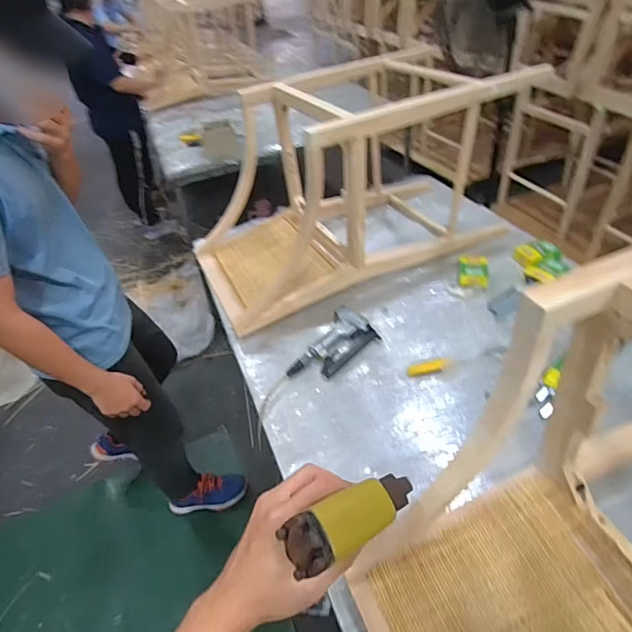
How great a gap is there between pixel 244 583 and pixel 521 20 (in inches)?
92.79

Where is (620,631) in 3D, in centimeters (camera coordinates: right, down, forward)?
(40.7, 42.2, 59.3)

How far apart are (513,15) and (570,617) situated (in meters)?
2.232

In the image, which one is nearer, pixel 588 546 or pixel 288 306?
pixel 588 546

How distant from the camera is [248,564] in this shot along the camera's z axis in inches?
14.37

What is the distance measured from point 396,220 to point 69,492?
157.9 centimetres

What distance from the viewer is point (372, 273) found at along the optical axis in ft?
4.206

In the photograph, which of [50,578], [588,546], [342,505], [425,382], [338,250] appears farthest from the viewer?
[50,578]

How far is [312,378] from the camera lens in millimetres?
1064

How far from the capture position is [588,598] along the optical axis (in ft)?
2.041

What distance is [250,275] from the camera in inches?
52.67

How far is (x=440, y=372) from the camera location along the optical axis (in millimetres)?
1019

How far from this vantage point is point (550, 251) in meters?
1.275

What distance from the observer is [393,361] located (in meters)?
1.080

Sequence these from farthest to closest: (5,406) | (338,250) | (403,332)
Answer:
1. (5,406)
2. (338,250)
3. (403,332)

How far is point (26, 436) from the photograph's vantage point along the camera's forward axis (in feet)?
6.331

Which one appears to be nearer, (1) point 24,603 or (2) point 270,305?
(2) point 270,305

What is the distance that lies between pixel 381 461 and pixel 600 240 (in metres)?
1.983

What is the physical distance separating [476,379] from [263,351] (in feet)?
1.704

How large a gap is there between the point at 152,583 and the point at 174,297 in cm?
136.2

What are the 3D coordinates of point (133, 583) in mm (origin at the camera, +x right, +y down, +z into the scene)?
(-616, 907, 1501)

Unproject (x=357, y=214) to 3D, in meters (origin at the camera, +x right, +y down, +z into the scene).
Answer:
(0.106, -0.257, 1.126)

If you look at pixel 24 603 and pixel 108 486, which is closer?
pixel 24 603
